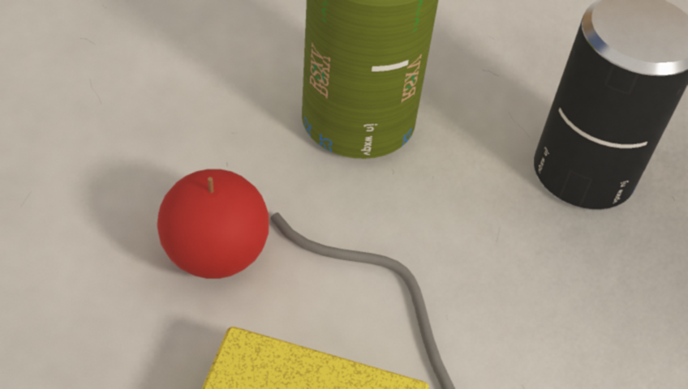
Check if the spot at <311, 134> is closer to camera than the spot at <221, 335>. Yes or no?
No.

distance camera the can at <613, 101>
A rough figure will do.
About 48 cm.

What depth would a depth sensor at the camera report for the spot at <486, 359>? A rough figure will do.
About 48 cm.

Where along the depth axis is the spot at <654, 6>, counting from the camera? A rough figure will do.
About 49 cm.

